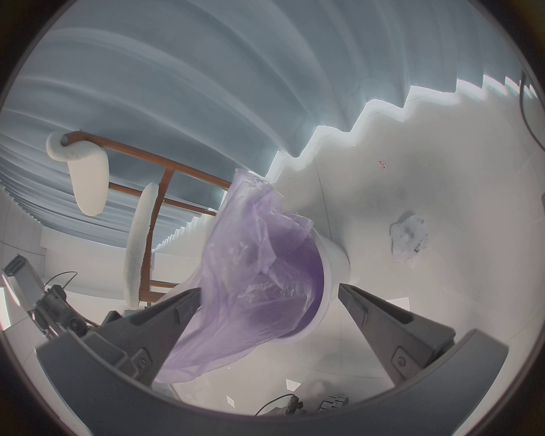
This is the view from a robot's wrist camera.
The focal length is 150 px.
(1) Identify whichever of the point at (x=402, y=211) and the point at (x=311, y=178) lies farther from the camera.
[A] the point at (x=402, y=211) [B] the point at (x=311, y=178)
Solution: B
(2) Identify whichever of the point at (x=164, y=218) and the point at (x=173, y=185) lies farther from the camera.
[A] the point at (x=164, y=218) [B] the point at (x=173, y=185)
Solution: A
(3) Identify whichever of the point at (x=137, y=241) and the point at (x=329, y=272) lies farther from the camera.
[A] the point at (x=329, y=272) [B] the point at (x=137, y=241)
Solution: B
